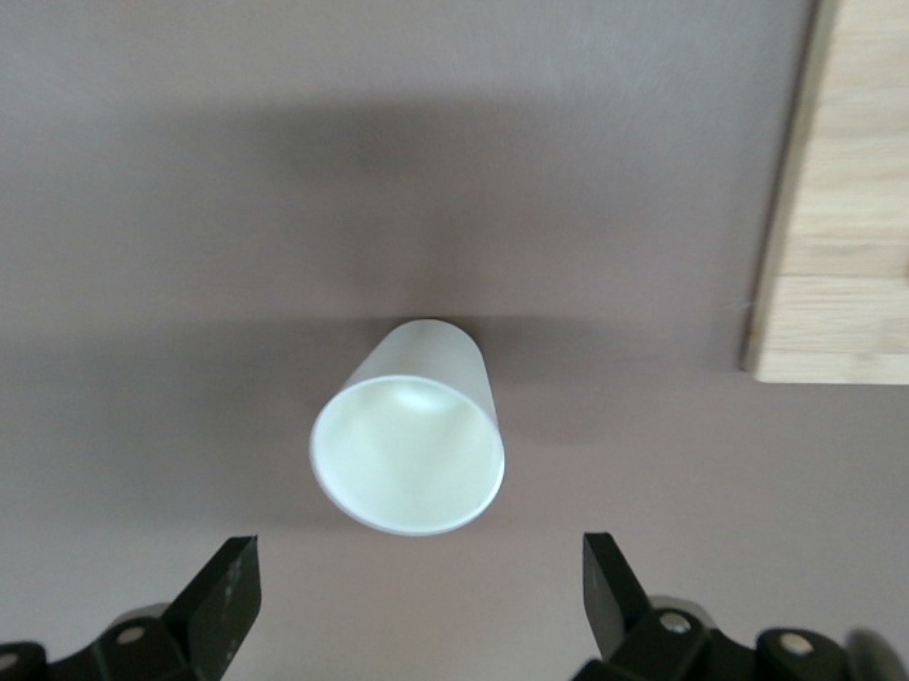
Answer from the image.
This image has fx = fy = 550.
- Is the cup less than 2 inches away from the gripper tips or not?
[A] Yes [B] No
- B
